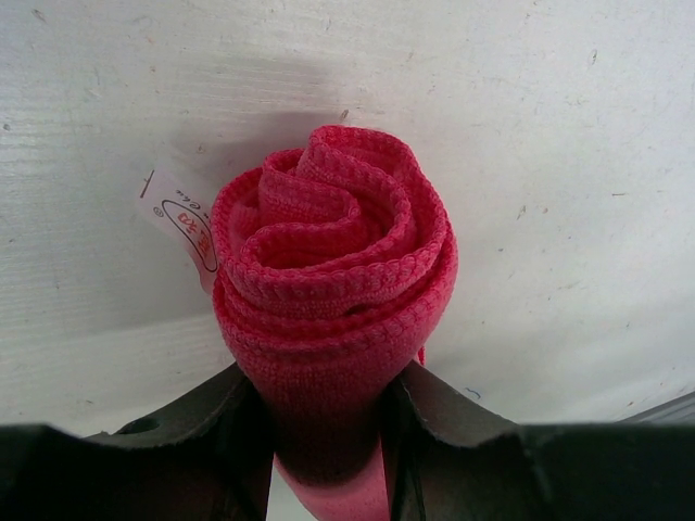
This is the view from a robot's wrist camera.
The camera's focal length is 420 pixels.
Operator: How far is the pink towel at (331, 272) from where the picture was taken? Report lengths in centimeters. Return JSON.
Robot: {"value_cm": 8.6}
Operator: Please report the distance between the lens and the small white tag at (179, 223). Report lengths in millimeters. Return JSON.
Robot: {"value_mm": 131}
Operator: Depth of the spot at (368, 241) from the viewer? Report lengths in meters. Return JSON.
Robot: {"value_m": 0.103}
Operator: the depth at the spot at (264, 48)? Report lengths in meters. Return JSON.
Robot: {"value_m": 0.113}
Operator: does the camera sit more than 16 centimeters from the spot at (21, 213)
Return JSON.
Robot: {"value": false}
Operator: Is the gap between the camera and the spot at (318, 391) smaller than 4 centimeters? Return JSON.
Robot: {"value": false}
